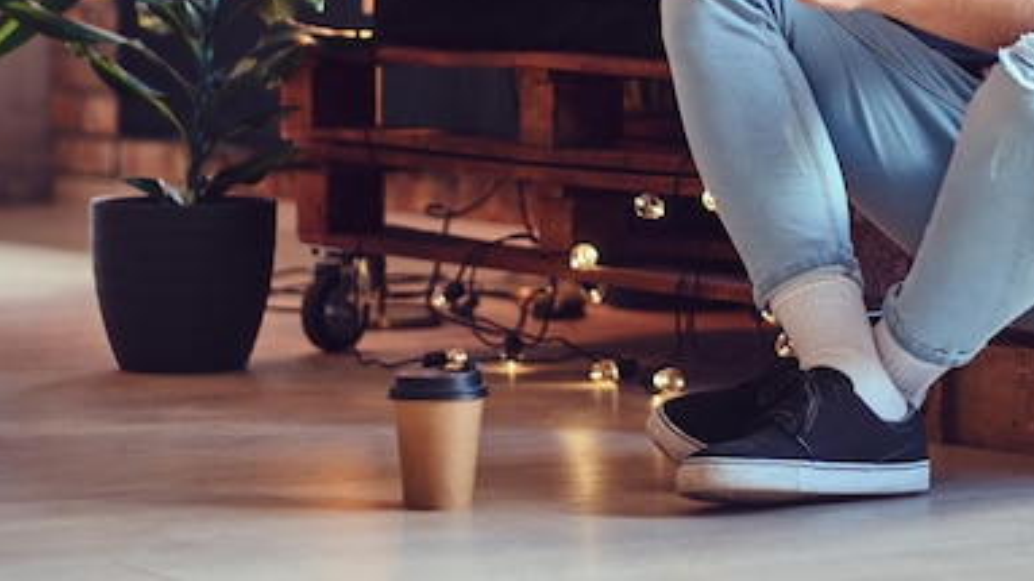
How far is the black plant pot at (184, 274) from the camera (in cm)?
426.2
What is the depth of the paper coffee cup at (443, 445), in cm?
312.1
